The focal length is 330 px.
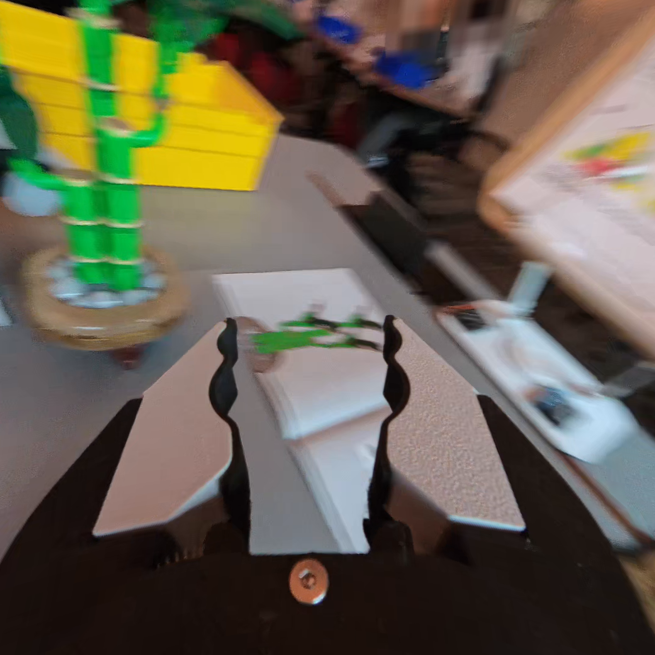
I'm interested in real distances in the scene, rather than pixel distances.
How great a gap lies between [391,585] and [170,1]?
0.673 feet

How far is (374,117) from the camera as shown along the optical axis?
2.427 m

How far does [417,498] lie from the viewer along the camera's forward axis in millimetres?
65

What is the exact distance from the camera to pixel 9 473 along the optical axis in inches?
6.84

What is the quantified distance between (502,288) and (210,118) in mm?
2358

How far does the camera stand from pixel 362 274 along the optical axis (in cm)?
45.5

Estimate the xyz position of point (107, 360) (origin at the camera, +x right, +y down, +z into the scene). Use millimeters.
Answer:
(-165, 25, 241)

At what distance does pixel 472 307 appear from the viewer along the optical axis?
46.2cm

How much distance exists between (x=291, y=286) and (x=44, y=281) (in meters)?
0.224

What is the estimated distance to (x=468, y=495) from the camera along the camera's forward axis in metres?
0.065

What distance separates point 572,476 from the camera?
329 millimetres

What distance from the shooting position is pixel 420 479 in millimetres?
68

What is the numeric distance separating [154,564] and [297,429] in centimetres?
20.5

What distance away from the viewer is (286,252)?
1.402ft

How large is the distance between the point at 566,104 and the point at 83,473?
475 millimetres

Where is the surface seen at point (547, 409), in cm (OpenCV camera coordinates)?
(23.6, 9.0, 36.6)

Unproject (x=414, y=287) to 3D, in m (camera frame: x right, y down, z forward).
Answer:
(0.121, -0.055, 0.482)
